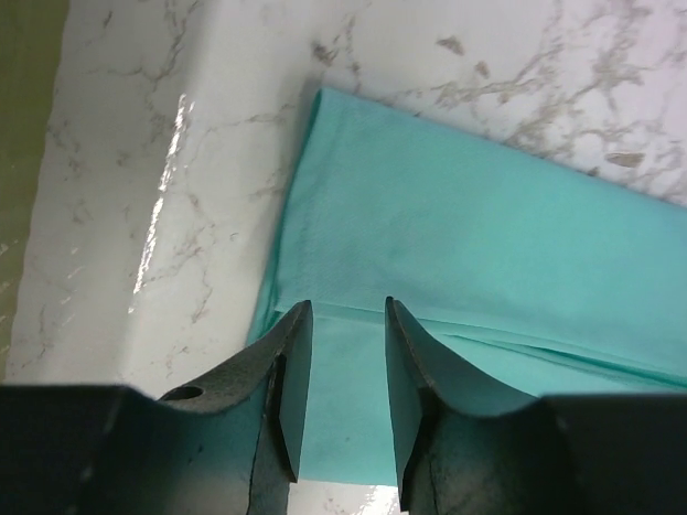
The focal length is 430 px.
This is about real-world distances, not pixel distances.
1. Between the spot at (652, 86) and the spot at (66, 365), how far is it?
343 mm
2. Need the closer of the spot at (553, 220) and the spot at (258, 223) to the camera.
The spot at (258, 223)
3. Depth of the spot at (652, 86) from the viewer?
233 mm
4. Please tell me the depth of the spot at (161, 301) as seen from the camera.
215 mm
5. Give me the depth of the spot at (555, 8).
208 mm
6. How far off is the spot at (66, 365) from whoever took this picture?
215 mm
7. What depth does the camera see the spot at (671, 249) at?
272 mm
